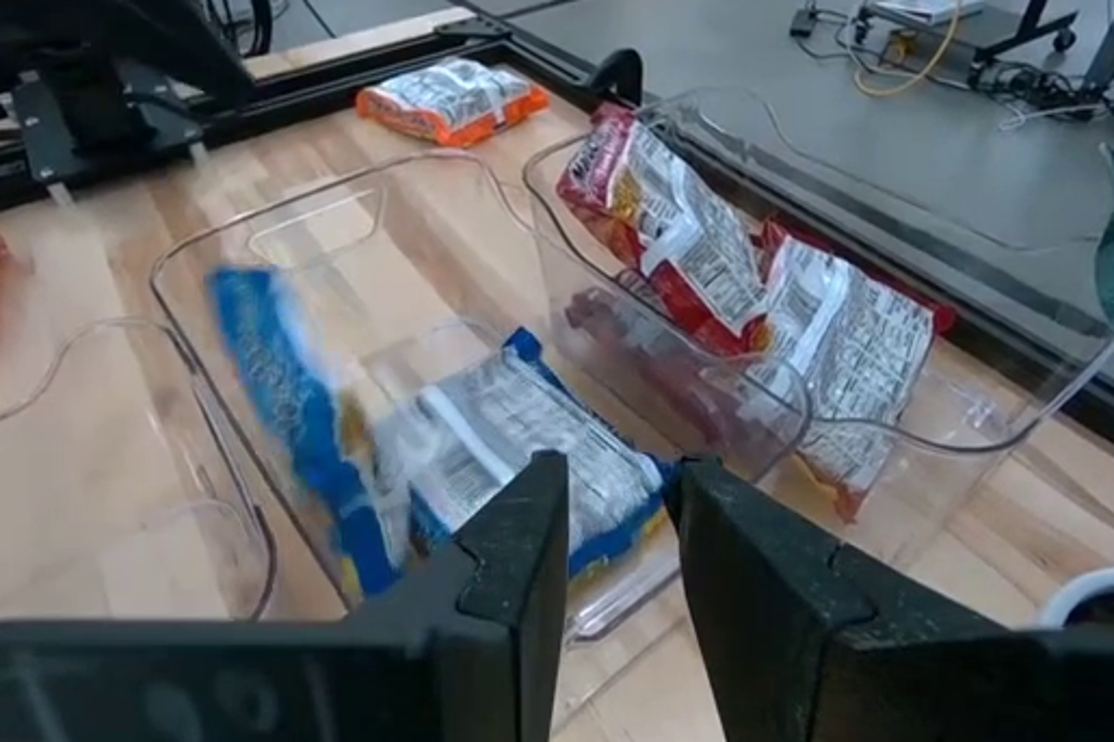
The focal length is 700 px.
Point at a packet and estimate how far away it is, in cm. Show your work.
Pixel: (451, 102)
Edge pixels: (387, 126), (527, 80)
Apparent span = √((527 − 387)² + (126 − 80)²) = 147 px
Physical span ≈ 12.7 cm
Distance from the camera = focal length × physical span / apparent span = 700 × 12.7 / 147 = 60.5 cm
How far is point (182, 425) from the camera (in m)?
0.379
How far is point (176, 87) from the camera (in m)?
0.607
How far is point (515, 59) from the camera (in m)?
0.670
